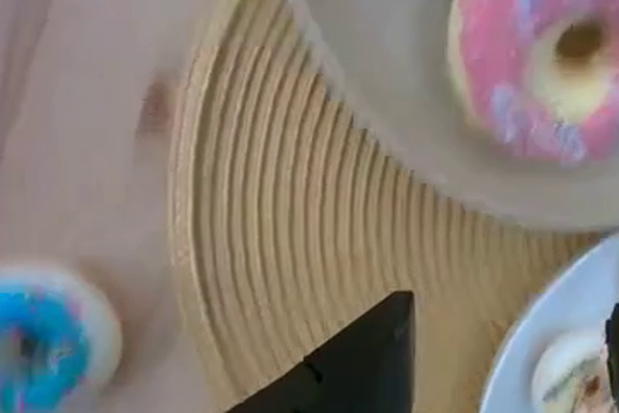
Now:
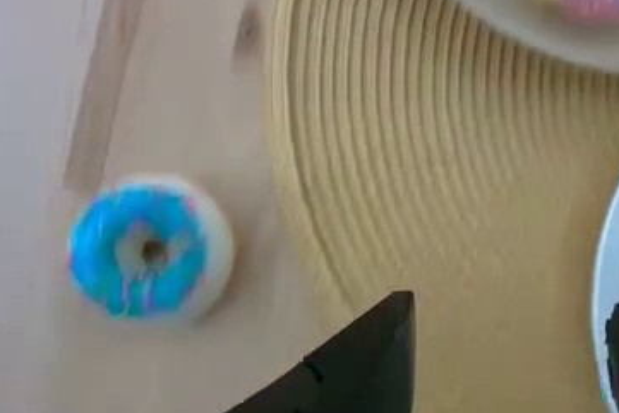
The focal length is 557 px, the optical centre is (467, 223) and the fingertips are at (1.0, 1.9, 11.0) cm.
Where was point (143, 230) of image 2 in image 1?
[17, 335]
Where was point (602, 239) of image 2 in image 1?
[498, 365]
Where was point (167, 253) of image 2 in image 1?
[45, 356]
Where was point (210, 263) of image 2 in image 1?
[93, 361]
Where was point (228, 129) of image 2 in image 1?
[123, 216]
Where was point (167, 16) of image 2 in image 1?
[59, 84]
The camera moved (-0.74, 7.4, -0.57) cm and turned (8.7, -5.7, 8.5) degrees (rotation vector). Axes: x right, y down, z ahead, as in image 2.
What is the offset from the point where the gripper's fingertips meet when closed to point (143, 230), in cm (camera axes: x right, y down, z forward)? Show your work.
Same point in image 1: (17, 335)
Lens distortion: small
With the camera's turn undone = (17, 335) rotated by (-8.7, 5.7, -8.5) degrees = (109, 476)
Disparity in y = 476 − 230 = 246 px
Pixels from centre = 476 − 223 = 253 px
Depth = (focal length × move down − pixels from centre × move ahead) / disparity = (557 × 7.4 − 253 × (-0.57)) / 246 = (4121.8 − (-144.21)) / 246 = 4266.01 / 246 = 17.3 cm
Right of the camera = (x − centre x) × depth / focal length = (143 − 467) × 17.3 / 557 = -10.1 cm
Down from the camera = (y − centre y) × depth / focal length = (230 − 223) × 17.3 / 557 = 0.2 cm
Offset = (right, down, depth) − fingertips = (-10.1, 0.2, 17.3) − (1.0, 1.9, 11.0) = (-11.1, -1.7, 6.3) cm
Between the fingers? no
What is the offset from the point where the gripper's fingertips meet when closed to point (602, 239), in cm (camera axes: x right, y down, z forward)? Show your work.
Same point in image 1: (498, 365)
Lens distortion: small
With the camera's turn undone = (498, 365) rotated by (-8.7, 5.7, -8.5) degrees = (586, 451)
Disparity in y = 451 − 239 = 212 px
Pixels from centre = 451 − 223 = 228 px
Depth = (focal length × move down − pixels from centre × move ahead) / disparity = (557 × 7.4 − 228 × (-0.57)) / 212 = (4121.8 − (-129.96)) / 212 = 4251.76 / 212 = 20.1 cm
Right of the camera = (x − centre x) × depth / focal length = (602 − 467) × 20.1 / 557 = 4.9 cm
Down from the camera = (y − centre y) × depth / focal length = (239 − 223) × 20.1 / 557 = 0.6 cm
Offset = (right, down, depth) − fingertips = (4.9, 0.6, 20.1) − (1.0, 1.9, 11.0) = (3.9, -1.3, 9.1) cm
Between the fingers? no
